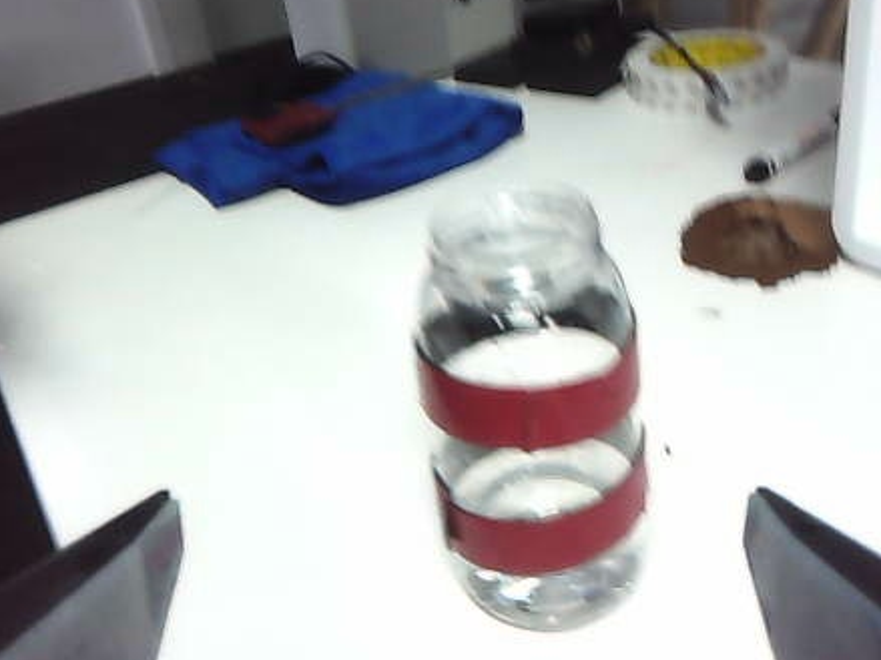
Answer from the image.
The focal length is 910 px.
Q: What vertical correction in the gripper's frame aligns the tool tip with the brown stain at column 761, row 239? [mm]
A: 152 mm down
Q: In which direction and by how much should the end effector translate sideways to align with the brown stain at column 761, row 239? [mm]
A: 166 mm to the right
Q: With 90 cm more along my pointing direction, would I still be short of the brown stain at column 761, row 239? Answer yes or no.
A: no
